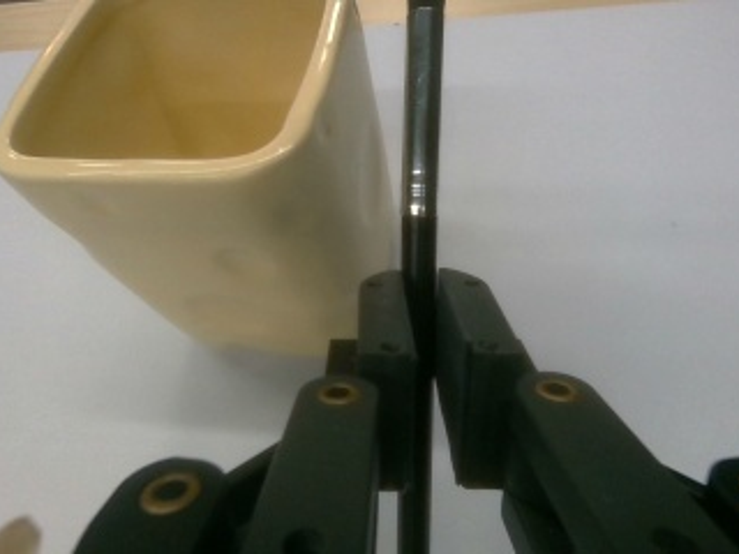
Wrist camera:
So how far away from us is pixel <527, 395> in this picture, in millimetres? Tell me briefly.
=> Estimated at 65 mm.
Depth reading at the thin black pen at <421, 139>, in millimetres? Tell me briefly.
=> It's about 82 mm away.
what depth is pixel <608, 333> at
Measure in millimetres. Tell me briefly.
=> 187 mm from the camera.
